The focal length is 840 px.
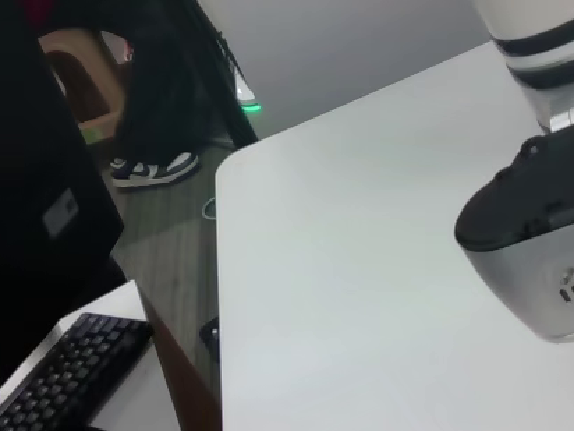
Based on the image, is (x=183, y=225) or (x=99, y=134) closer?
(x=183, y=225)

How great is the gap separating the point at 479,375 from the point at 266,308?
0.554 ft

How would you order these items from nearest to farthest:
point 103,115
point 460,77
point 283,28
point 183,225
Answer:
point 460,77 → point 283,28 → point 183,225 → point 103,115

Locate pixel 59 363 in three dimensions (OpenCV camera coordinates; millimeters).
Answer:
(-250, 163, 929)

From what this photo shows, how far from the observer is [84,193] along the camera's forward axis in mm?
878

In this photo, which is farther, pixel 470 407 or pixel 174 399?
pixel 174 399

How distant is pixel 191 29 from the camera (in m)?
1.15

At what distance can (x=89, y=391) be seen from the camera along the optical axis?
2.885ft

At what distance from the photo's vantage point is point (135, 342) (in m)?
0.92

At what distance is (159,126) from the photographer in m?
2.39

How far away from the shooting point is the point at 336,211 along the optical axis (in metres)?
0.63

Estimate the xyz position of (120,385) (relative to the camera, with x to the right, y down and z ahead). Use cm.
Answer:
(-18.0, 18.4, 90.9)

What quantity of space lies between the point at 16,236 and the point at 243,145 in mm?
514

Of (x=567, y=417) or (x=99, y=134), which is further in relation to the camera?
(x=99, y=134)

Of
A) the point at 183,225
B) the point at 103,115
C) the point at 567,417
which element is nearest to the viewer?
the point at 567,417

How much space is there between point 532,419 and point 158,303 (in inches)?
60.63

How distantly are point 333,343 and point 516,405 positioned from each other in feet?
0.42

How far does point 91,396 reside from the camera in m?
0.88

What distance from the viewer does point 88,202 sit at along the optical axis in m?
0.89

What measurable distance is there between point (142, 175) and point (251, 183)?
171.4 centimetres

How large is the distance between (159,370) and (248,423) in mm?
415

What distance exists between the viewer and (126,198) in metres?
2.35

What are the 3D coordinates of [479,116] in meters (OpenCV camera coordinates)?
(0.148, -0.076, 0.652)
